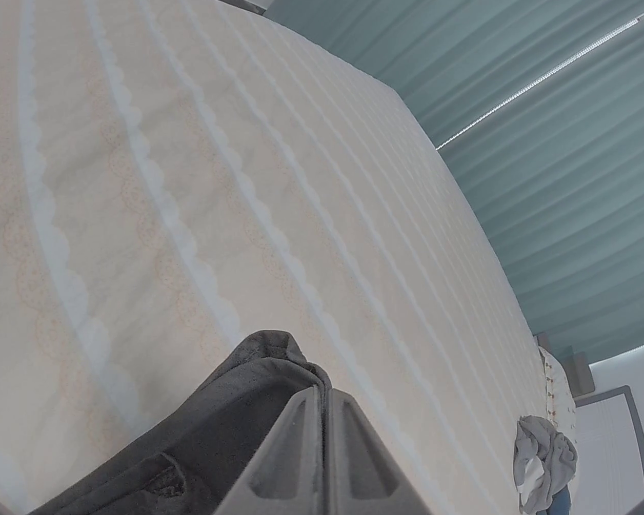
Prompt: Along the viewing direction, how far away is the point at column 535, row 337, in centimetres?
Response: about 139.7 cm

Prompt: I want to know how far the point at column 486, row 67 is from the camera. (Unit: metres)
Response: about 1.054 m

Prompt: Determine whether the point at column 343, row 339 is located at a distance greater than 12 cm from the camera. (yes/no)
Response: yes

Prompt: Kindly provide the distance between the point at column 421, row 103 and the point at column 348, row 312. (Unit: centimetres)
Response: about 150.4 cm

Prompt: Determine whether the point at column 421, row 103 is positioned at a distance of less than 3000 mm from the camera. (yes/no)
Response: yes

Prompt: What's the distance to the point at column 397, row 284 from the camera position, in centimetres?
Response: about 32.9 cm

